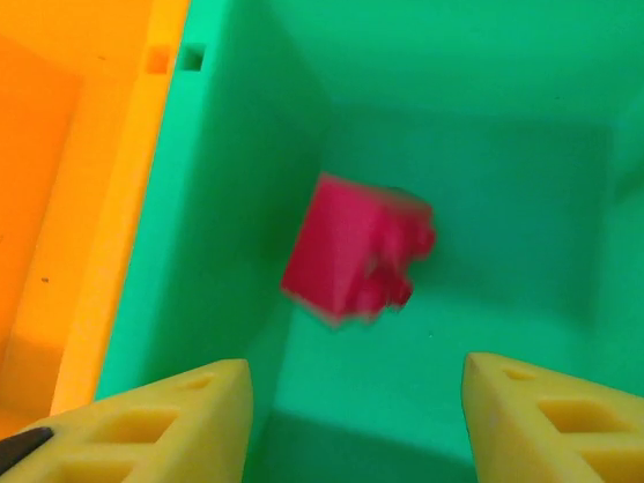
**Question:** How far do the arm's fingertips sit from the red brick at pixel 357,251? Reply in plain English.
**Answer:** The gap is 1.5 in.

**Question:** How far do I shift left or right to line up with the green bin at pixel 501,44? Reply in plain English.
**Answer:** 1.4 in to the right to line up with the green bin at pixel 501,44.

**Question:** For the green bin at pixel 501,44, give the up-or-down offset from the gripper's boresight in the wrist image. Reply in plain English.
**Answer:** 2.4 in up relative to the gripper axis.

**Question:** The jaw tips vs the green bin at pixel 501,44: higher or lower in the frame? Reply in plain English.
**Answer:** In the frame, the jaw tips appear lower than the green bin at pixel 501,44.

